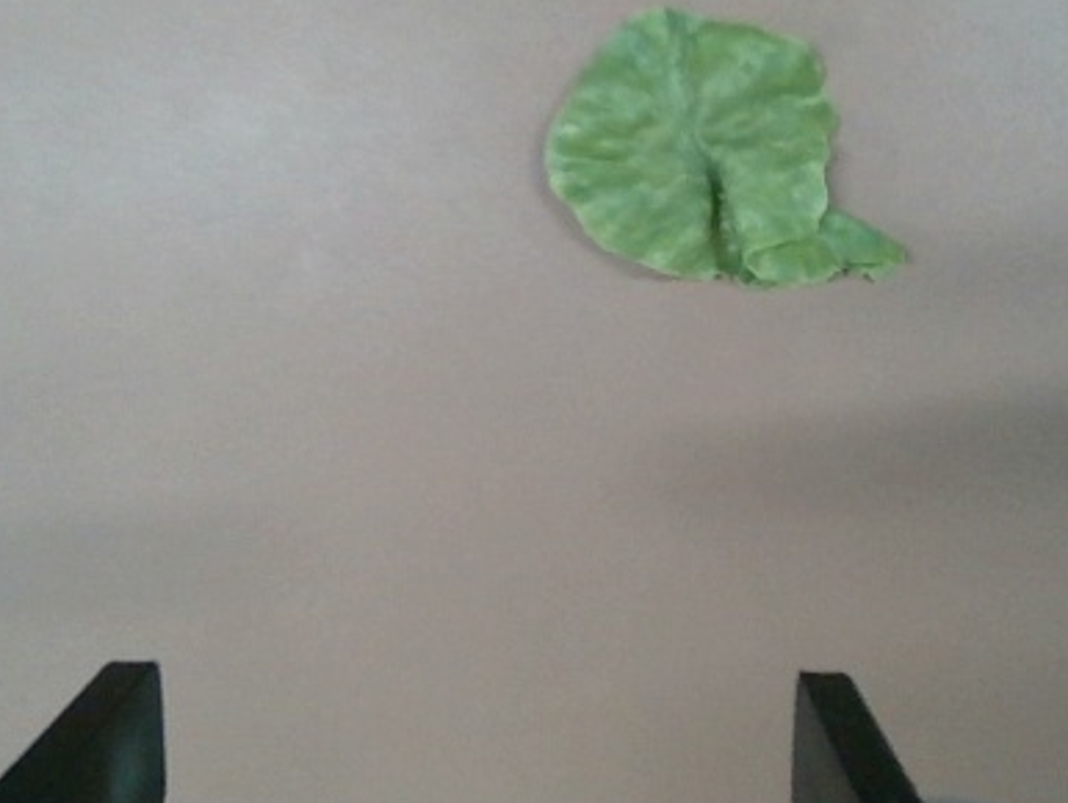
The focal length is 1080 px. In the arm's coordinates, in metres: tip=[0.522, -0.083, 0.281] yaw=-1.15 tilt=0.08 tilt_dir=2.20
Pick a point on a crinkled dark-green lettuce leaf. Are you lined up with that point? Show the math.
Crinkled dark-green lettuce leaf: pixel (690, 139)
Spot straight below the gripper: (575, 397)
Offset right in the image ≈ 0.047 m
Offset up in the image ≈ 0.105 m
Image right, in the arm's axes = (cos(yaw), sin(yaw)) = (cos(-1.15), sin(-1.15)) = (0.408, -0.913)
Image up, in the arm's axes = (-sin(yaw), cos(yaw)) = (0.913, 0.408)
Move = offset right × image right + offset up × image up = 0.047 × (0.408, -0.913) + 0.105 × (0.913, 0.408) = (0.115, 0.000) m
New position = tip + move = (0.522, -0.083) + (0.115, 0.000) = (0.637, -0.083) m
Length of the move = √(0.115² + 0.000²) = 0.115 m
Lined up (within 0.02 m)? 0.115 ≥ 0.02, so no
